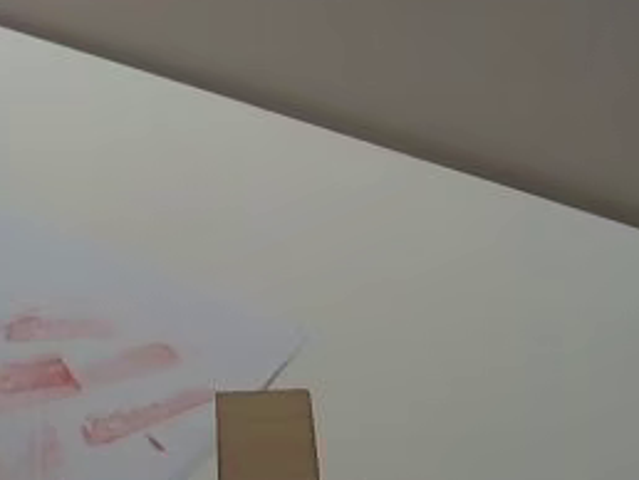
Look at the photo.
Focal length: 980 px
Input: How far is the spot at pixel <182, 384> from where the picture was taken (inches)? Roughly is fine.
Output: 12 inches
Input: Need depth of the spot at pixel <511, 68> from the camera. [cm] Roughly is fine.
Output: 40 centimeters
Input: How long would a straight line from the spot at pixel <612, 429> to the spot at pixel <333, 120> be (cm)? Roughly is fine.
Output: 20 centimeters
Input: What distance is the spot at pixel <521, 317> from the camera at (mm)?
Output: 336 millimeters
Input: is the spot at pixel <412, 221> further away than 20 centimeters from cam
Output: yes
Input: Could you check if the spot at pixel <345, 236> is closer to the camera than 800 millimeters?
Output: yes
